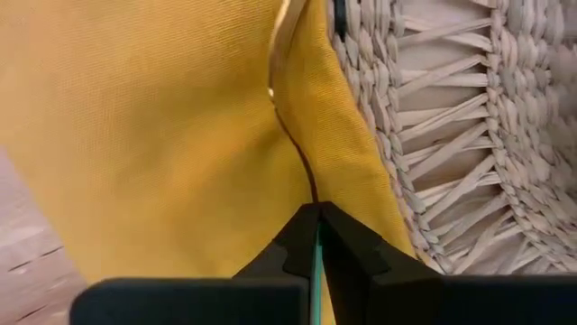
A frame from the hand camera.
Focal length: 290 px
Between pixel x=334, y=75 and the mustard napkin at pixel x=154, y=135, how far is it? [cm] That's roughly 6.9 centimeters.
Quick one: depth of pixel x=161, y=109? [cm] Somewhere near 10.5 centimeters.
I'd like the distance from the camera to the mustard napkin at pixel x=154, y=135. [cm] Depth: 10.8 centimeters.
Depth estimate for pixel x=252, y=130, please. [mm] Pixel x=252, y=130 sits about 111 millimeters away.
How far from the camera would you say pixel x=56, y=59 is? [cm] It's about 9.8 centimeters away.
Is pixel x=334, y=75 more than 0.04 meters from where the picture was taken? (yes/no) yes
